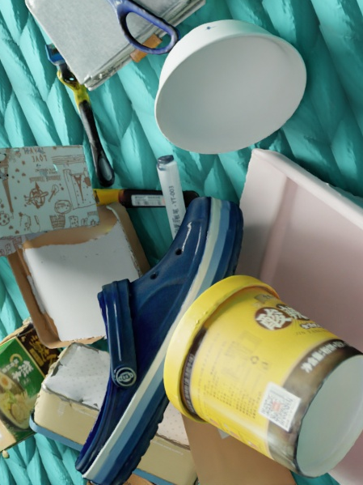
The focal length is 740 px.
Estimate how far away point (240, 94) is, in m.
0.544
